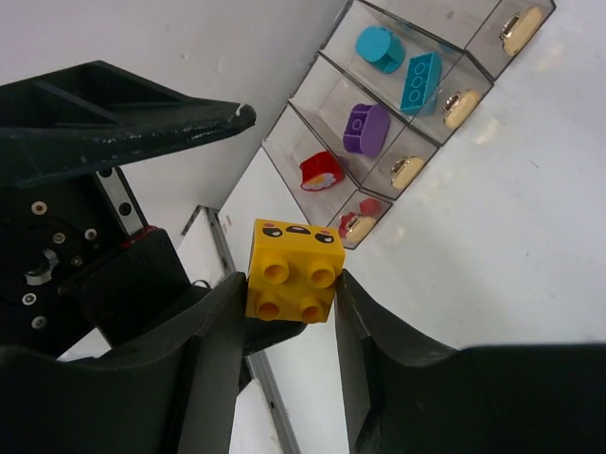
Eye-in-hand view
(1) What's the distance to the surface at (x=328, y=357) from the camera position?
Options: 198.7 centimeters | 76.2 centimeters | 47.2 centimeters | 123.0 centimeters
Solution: 47.2 centimeters
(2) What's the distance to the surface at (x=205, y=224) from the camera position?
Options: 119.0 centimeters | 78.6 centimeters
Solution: 78.6 centimeters
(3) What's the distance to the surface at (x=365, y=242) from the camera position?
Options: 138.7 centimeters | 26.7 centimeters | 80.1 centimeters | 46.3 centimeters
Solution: 46.3 centimeters
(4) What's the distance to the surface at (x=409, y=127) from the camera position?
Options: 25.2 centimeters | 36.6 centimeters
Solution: 36.6 centimeters
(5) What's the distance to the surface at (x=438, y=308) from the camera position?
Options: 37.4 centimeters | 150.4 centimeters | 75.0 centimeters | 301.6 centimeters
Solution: 37.4 centimeters
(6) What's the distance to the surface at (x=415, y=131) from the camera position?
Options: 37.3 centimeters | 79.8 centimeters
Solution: 37.3 centimeters
